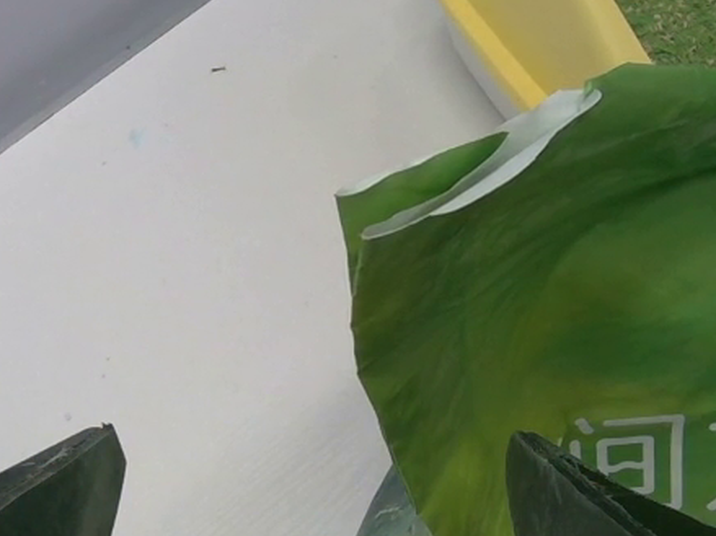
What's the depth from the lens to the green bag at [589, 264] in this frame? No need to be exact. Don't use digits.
sixteen centimetres

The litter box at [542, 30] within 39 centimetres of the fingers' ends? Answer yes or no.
yes

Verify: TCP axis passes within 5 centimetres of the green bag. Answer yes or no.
no

